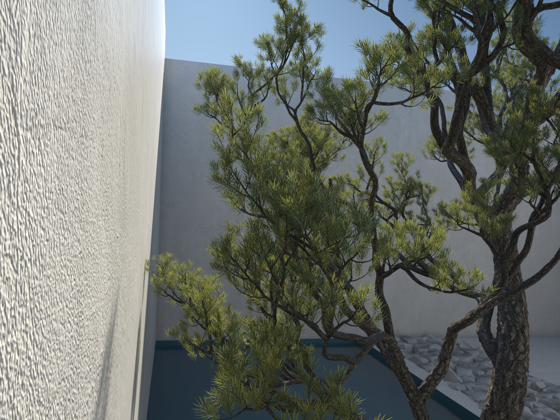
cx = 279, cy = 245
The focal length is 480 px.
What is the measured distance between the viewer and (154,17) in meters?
2.29

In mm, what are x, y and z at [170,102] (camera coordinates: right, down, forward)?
(-1064, -1383, 4694)

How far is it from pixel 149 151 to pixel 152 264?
1.18m

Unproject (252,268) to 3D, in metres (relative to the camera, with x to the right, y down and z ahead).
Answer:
(-0.06, 0.05, 1.12)

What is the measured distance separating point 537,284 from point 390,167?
2.33 m

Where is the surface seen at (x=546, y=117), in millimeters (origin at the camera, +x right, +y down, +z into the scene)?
(961, -461, 1743)

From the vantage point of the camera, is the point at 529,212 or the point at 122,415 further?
the point at 529,212

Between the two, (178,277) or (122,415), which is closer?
(122,415)

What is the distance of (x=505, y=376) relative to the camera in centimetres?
221

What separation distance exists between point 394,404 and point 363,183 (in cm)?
247

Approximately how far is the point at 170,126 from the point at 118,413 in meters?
3.95

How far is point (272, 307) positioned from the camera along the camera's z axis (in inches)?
44.5

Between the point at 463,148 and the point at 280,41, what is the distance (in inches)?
35.2

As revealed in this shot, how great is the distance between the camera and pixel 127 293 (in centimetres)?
128

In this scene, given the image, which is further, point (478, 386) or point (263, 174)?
point (478, 386)

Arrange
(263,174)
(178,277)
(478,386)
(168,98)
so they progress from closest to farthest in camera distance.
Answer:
(263,174)
(178,277)
(478,386)
(168,98)

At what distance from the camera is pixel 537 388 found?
383 cm

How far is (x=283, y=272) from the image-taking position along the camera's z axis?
1092 mm

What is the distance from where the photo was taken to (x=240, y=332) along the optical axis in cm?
112

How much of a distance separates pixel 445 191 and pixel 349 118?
4.20 meters

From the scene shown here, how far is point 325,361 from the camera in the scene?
4.52 m

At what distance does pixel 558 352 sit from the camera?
504cm

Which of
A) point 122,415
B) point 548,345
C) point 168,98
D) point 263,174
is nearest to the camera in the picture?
point 263,174
